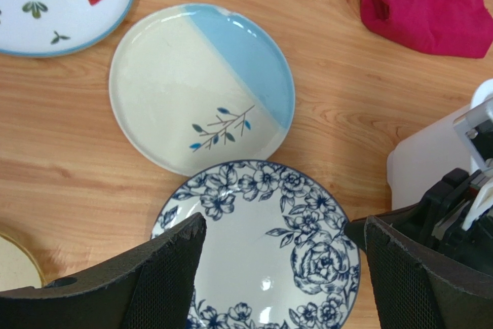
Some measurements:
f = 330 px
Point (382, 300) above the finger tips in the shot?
No.
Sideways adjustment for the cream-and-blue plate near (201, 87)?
The horizontal offset in the image from the tool tip to the cream-and-blue plate near (201, 87) is 9.8 cm to the left.
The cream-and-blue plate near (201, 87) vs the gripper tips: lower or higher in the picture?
In the picture, the cream-and-blue plate near (201, 87) appears higher than the gripper tips.
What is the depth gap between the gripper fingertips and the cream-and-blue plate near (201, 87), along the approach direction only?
To be level with the cream-and-blue plate near (201, 87), the gripper must still advance 24.5 cm.
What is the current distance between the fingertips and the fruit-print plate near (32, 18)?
From the end effector fingertips to the fruit-print plate near (32, 18) it is 37.0 cm.
